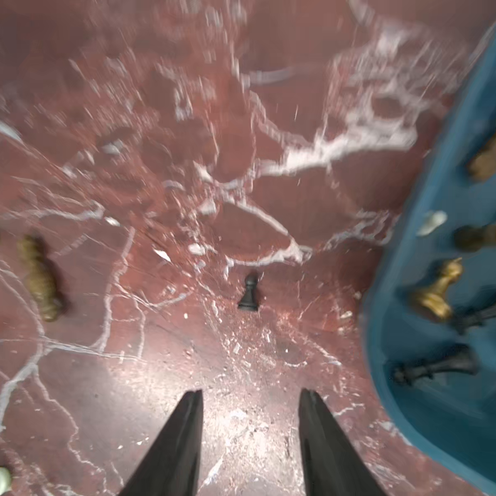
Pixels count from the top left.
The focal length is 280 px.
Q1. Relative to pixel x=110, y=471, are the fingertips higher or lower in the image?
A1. Higher.

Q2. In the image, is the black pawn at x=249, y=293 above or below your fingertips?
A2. Above.

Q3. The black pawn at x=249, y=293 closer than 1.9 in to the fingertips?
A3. No.

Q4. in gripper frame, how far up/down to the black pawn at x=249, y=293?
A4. 1.2 in down.

